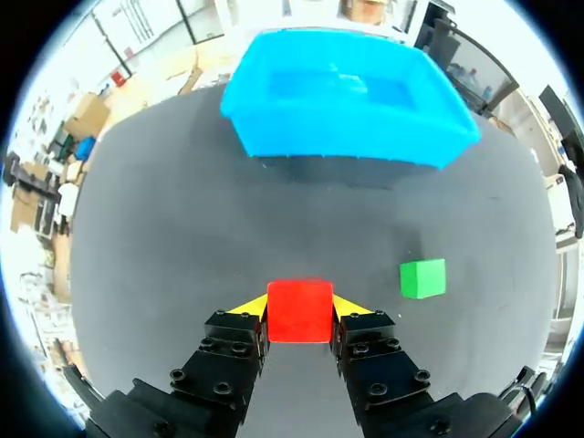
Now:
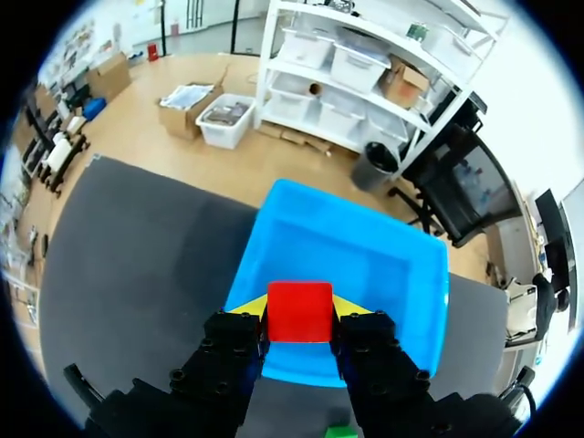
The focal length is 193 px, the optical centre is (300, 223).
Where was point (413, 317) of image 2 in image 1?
[432, 114]
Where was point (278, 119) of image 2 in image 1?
hidden
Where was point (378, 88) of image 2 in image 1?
[342, 15]
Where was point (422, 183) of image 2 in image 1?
hidden
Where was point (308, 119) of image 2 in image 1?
hidden
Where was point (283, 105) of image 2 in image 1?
hidden
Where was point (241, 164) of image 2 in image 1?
hidden
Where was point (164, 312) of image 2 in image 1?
[183, 166]
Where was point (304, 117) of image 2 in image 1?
hidden
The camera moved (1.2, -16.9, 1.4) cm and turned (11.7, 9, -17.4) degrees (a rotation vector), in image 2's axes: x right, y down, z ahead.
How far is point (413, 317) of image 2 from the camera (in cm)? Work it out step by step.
Same point in image 1: (432, 114)
Lens distortion: too large to triangulate
Depth by eye ~ 19.9 cm
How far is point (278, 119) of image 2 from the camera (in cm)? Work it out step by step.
Same point in image 1: hidden, so can't triangulate
Depth by eye ~ 118.9 cm
